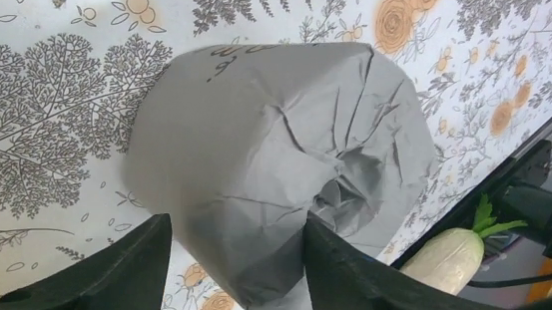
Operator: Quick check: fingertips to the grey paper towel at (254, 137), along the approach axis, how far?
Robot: ~0.8 cm
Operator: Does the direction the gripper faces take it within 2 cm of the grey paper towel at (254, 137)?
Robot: no
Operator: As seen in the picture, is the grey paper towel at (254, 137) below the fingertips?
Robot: no
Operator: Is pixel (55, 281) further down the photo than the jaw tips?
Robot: yes
